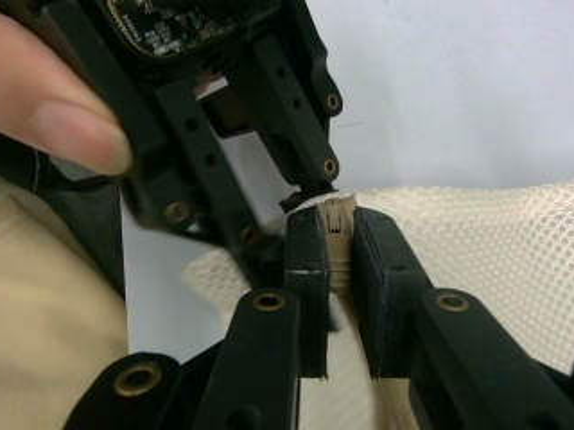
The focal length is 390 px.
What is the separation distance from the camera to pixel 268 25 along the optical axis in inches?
4.53

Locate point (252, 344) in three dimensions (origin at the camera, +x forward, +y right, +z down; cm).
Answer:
(5.9, -0.5, 2.0)

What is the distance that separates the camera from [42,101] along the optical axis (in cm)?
8.7

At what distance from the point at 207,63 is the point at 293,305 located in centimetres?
7.6

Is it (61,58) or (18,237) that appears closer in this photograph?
(61,58)

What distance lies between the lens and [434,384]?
0.06 metres

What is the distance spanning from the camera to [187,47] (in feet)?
0.33

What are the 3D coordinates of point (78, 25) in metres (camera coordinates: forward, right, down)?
(0.086, -0.045, -0.041)

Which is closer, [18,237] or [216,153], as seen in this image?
[216,153]

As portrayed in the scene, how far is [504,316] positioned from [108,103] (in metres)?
0.16

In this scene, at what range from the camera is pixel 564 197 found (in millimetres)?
152

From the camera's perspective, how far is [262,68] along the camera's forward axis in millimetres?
115

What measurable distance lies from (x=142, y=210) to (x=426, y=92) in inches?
6.02

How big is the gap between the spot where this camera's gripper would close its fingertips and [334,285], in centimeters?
2.2

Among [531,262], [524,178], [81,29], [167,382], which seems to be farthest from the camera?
[524,178]

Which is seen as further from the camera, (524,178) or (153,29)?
(524,178)

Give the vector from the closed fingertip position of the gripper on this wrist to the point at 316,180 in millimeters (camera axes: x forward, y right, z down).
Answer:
(17, -3, -18)

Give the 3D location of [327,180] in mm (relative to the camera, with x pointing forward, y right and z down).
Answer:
(128, 13, -11)

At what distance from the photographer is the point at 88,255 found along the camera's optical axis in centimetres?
24.7

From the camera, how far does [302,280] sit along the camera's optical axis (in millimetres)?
75

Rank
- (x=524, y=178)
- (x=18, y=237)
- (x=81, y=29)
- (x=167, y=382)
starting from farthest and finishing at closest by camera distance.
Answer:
(x=18, y=237), (x=524, y=178), (x=81, y=29), (x=167, y=382)

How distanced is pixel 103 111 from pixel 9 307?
0.594 ft

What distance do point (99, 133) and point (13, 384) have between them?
0.18 metres

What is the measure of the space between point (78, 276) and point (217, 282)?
0.12 metres

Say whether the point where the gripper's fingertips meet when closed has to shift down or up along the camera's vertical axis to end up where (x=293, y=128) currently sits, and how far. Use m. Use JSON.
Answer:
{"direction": "up", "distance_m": 0.033}

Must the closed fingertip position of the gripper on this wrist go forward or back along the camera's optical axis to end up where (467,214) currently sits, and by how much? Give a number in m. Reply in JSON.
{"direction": "forward", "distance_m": 0.044}

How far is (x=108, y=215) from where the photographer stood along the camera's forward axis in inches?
10.81
